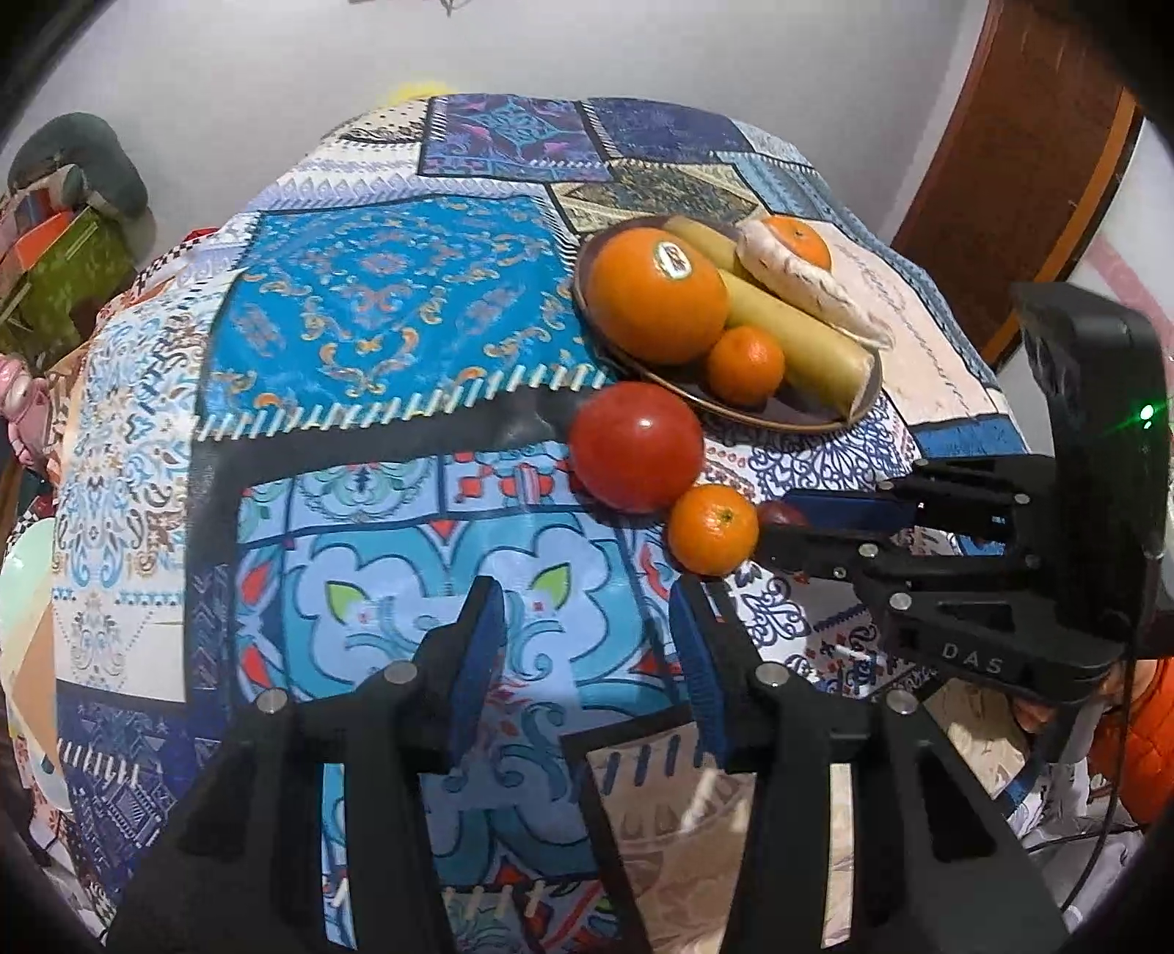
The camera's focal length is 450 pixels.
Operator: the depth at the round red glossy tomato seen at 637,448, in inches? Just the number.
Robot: 6.0
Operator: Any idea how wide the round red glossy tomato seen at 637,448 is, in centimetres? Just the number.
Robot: 4.7
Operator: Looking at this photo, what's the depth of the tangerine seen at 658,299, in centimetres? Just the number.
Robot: 16.9
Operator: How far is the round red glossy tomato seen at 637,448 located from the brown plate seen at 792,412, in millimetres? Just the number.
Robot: 105
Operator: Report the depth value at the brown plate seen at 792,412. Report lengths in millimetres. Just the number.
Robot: 209
